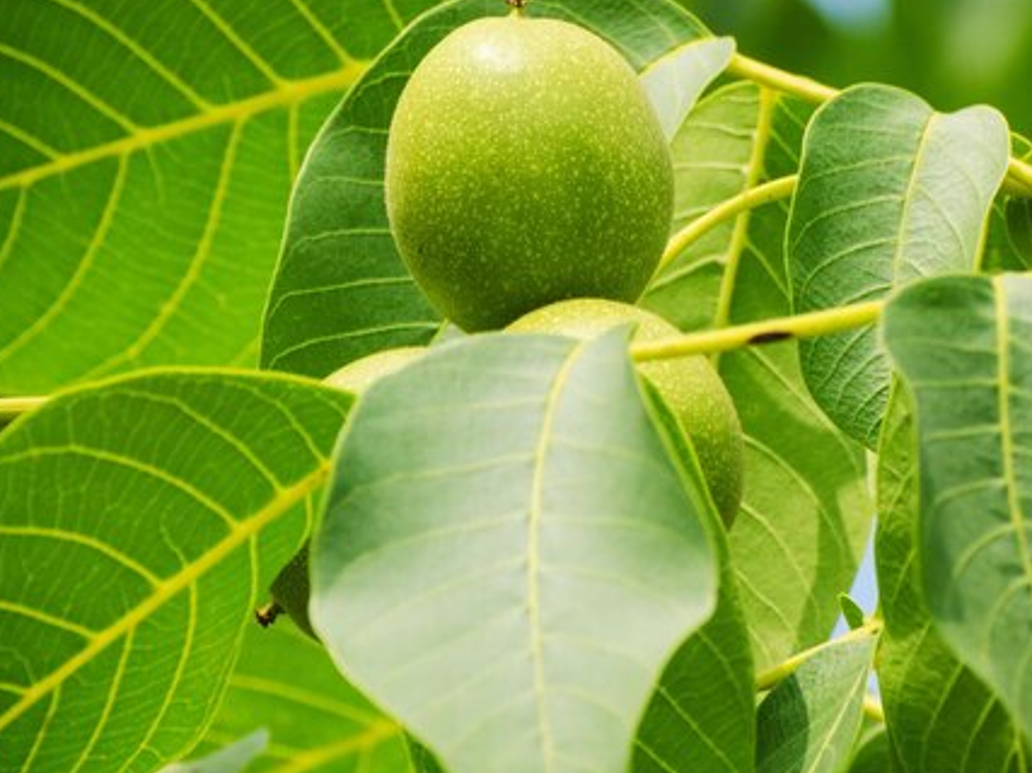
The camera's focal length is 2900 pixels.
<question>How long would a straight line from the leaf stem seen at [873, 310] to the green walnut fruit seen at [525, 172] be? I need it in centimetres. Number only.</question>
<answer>6.9</answer>
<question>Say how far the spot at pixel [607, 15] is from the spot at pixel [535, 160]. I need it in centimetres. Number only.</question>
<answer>5.6</answer>
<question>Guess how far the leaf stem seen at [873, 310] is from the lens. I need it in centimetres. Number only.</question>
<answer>39.3</answer>
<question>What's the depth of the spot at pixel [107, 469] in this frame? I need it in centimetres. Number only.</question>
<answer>39.7</answer>
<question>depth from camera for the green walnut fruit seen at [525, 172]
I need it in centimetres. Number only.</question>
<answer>43.8</answer>
